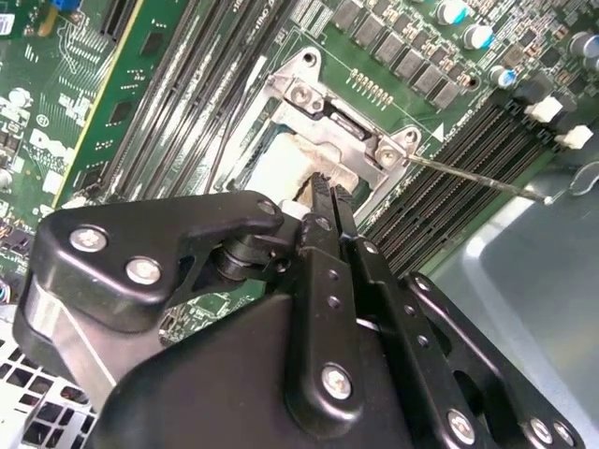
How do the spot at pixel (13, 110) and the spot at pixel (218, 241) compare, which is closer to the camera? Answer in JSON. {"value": "spot at pixel (218, 241)"}
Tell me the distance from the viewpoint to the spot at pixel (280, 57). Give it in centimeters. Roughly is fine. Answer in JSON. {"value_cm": 15}
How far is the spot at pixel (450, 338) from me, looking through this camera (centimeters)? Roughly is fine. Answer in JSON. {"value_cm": 10}
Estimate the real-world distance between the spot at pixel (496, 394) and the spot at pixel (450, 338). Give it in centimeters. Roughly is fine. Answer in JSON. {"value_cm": 2}
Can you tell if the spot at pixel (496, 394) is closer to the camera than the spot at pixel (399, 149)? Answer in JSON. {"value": true}
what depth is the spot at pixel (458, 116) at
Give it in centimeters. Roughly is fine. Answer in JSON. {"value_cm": 16}
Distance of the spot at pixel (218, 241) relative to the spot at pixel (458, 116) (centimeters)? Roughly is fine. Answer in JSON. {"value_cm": 12}
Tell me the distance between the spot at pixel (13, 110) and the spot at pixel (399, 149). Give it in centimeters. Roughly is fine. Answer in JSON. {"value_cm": 17}
